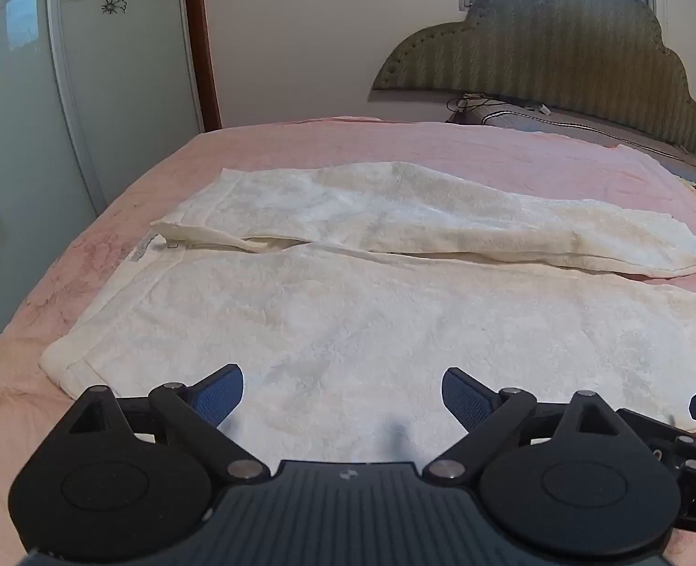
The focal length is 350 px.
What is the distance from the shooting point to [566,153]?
596mm

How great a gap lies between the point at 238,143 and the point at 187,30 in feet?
3.387

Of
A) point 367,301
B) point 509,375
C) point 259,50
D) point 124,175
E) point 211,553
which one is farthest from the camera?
point 259,50

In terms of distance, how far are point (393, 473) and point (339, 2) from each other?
5.013 feet

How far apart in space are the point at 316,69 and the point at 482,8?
0.762 metres

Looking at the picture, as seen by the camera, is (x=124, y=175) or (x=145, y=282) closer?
(x=145, y=282)

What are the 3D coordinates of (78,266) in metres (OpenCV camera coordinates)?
(-0.329, -0.022, 0.327)

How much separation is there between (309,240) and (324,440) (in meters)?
0.204

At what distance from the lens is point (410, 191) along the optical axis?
38.1cm

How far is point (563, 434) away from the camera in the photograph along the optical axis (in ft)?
0.220

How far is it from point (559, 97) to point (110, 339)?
5.765 feet

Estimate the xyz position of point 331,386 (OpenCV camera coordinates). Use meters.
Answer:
(-0.011, 0.066, 0.216)

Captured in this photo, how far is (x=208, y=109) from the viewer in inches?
52.08

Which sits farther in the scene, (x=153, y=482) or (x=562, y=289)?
(x=562, y=289)

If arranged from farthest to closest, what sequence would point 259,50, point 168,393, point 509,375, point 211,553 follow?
point 259,50 > point 509,375 > point 168,393 > point 211,553

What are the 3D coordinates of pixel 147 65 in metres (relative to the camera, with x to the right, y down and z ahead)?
(-0.704, -0.770, 0.880)

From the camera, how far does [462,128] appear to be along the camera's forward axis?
0.675 metres

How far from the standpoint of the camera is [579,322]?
25.0cm

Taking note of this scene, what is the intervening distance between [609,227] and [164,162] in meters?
0.744

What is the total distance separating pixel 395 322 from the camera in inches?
10.15

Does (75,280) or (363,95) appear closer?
(75,280)

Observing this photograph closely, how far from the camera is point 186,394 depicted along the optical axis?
0.098 m

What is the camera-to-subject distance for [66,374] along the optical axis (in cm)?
19.9
